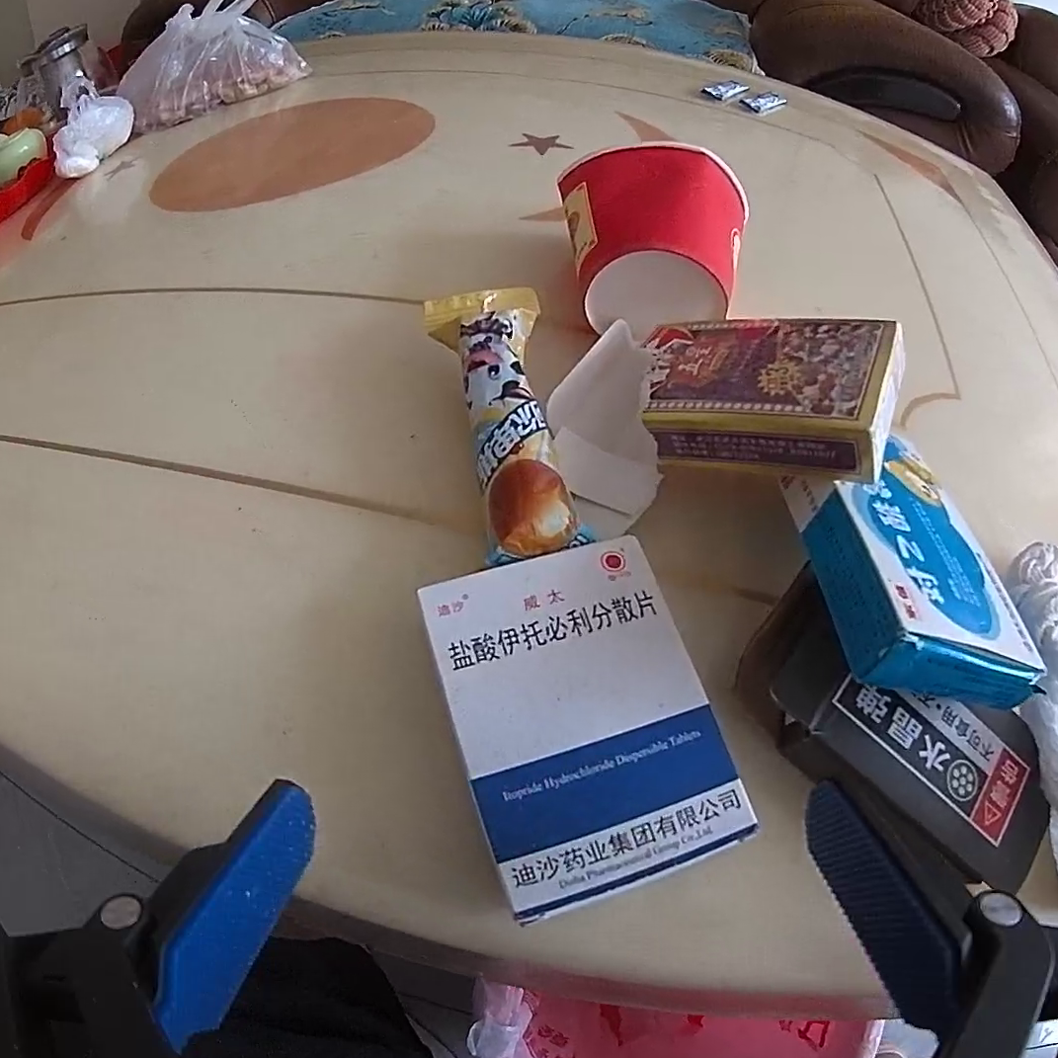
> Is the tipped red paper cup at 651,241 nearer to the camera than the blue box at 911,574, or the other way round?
the blue box
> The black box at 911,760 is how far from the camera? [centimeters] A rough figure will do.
14 cm
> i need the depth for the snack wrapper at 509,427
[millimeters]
164 mm
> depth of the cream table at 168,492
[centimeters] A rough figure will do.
18 cm
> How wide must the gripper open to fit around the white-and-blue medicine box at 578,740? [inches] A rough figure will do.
2 in
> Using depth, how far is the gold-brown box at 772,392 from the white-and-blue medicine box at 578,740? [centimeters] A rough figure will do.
10 cm
